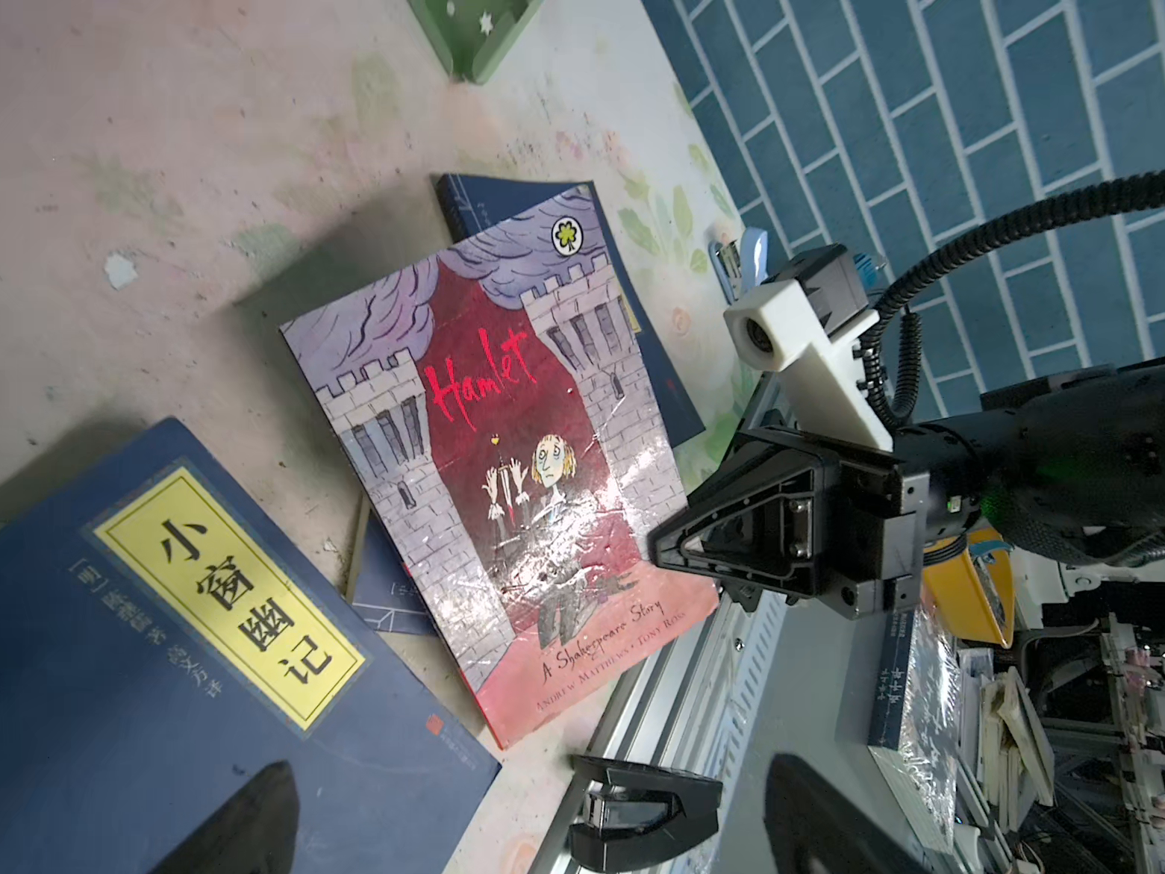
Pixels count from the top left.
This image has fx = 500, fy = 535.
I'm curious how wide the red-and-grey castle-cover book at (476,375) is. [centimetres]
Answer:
approximately 12.6 centimetres
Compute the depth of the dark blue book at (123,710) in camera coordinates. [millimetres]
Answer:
approximately 154 millimetres
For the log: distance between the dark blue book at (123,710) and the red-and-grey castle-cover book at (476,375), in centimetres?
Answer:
approximately 15.5 centimetres
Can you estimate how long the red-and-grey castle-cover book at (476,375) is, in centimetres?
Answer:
approximately 19.2 centimetres
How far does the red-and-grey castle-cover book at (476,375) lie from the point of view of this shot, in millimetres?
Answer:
approximately 201 millimetres
